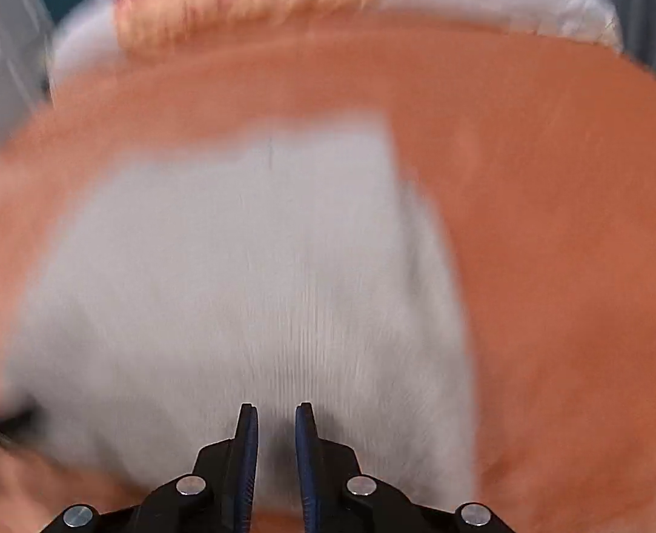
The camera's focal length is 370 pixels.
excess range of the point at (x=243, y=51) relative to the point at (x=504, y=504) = 22 in
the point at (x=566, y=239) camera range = 10 in
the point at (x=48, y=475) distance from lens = 6 in
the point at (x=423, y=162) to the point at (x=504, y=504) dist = 11 in
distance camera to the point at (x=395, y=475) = 6 in
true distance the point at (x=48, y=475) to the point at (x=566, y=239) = 16 in
